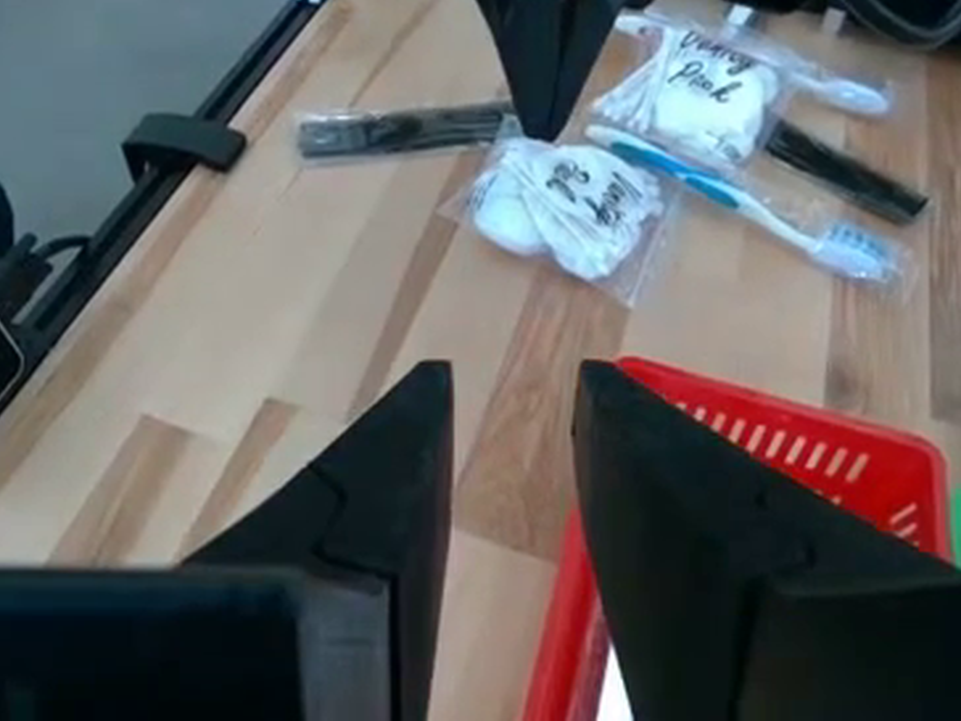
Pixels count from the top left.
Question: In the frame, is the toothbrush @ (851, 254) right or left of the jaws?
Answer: right

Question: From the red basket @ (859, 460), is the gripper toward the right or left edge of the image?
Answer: left

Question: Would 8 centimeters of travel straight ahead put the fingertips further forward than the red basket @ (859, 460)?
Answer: no

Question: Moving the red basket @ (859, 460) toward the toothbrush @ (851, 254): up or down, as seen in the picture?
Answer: up

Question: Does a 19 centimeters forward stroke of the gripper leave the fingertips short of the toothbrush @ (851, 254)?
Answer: yes

